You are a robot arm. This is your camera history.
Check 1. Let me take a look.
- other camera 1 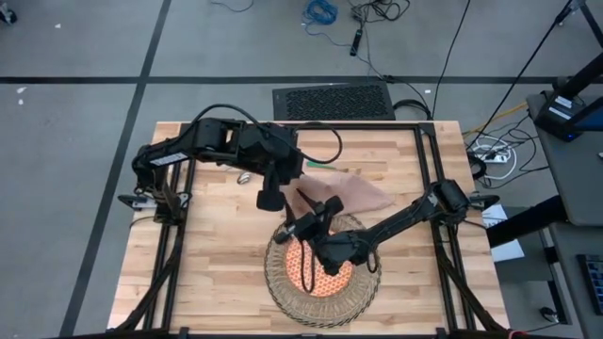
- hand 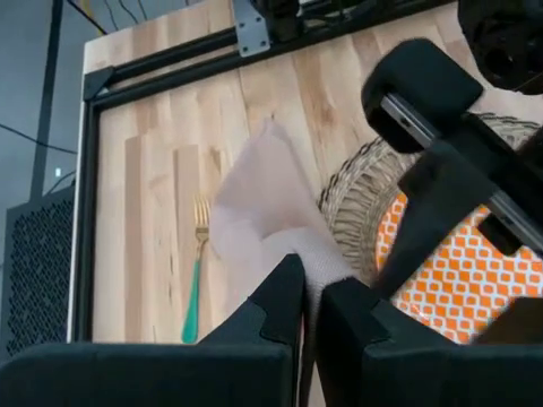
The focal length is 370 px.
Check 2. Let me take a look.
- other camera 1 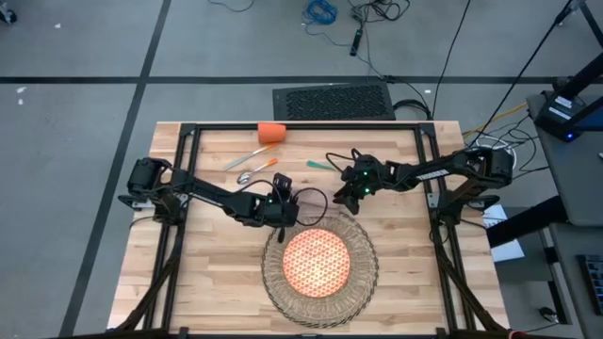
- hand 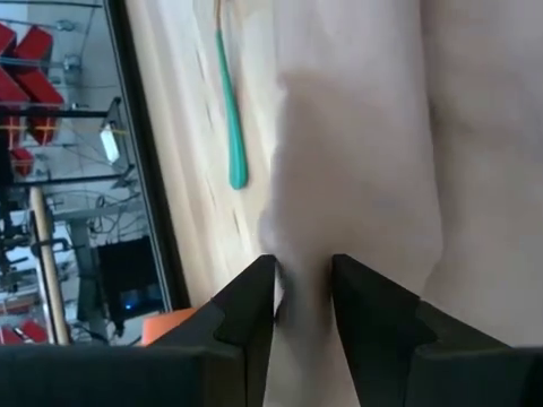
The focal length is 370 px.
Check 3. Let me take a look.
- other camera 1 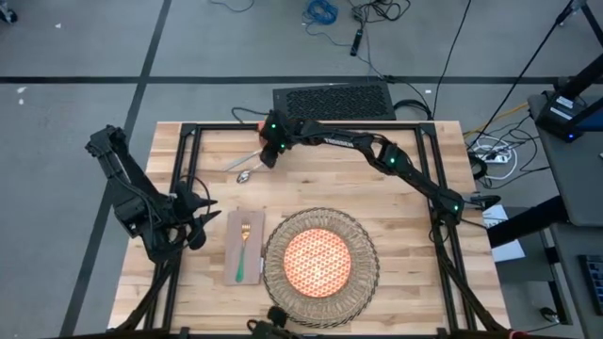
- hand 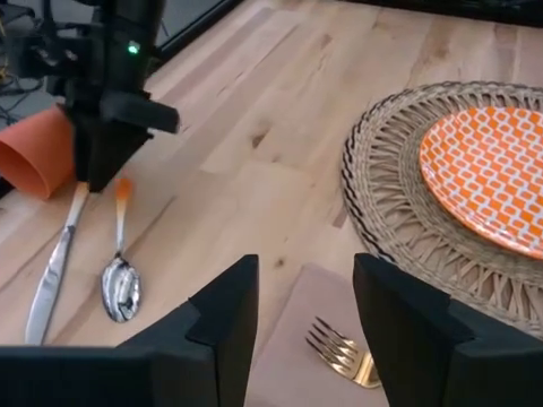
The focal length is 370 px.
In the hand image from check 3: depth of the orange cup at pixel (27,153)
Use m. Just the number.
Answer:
0.357
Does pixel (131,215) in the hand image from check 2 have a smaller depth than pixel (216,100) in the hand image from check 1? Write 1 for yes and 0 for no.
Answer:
0
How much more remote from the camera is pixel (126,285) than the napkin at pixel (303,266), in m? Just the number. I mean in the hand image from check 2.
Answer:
2.148
